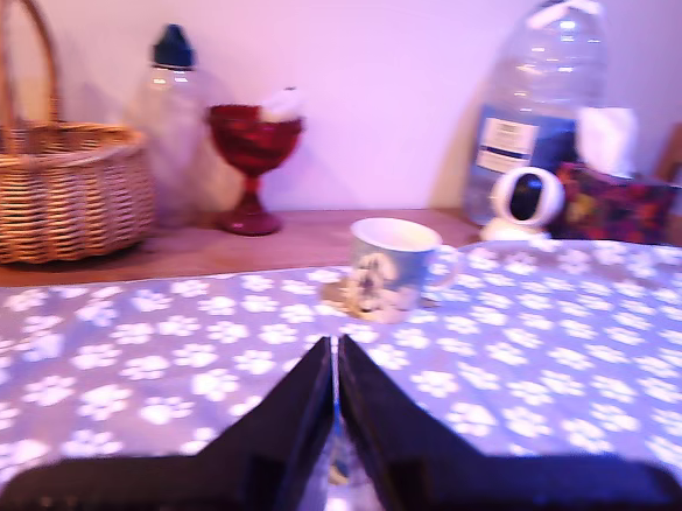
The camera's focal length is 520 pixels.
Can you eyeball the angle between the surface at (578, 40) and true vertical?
9 degrees
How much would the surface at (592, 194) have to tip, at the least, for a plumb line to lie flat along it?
4 degrees
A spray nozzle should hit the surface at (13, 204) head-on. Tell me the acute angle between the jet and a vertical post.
89 degrees
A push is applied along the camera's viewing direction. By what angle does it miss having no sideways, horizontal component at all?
67 degrees
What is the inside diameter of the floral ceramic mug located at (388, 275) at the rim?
76 mm
